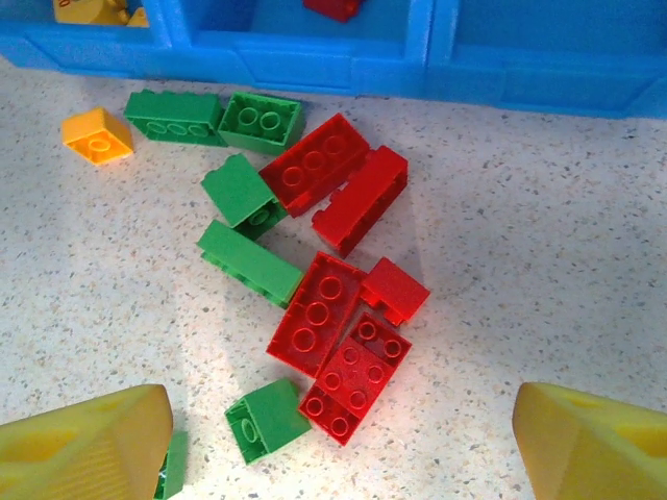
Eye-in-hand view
Give the depth of the spot at (474, 426) relative to the camera. Answer in millimeters. Just the number. 218
Tell me the distance from the viewpoint to the spot at (328, 468). Answer in millimeters. Just the number. 223
Tell me how much more distant the spot at (42, 99) is than the spot at (416, 225). Answer in millimeters. Just the number. 74
farther from camera: the spot at (476, 200) than the spot at (402, 290)? (yes/no) yes
What's the camera's distance to the spot at (42, 38) in millimeters? Just the number. 272
What's the 3D distance the spot at (42, 99) to the spot at (476, 200) in millimeters? Just the number. 345
Report the point-to-point distance between the spot at (42, 38) and the spot at (328, 468). Answer in millimeters. Just the number. 331
How far is the spot at (416, 225) located from the spot at (474, 426) in millimeters? Just the number. 118
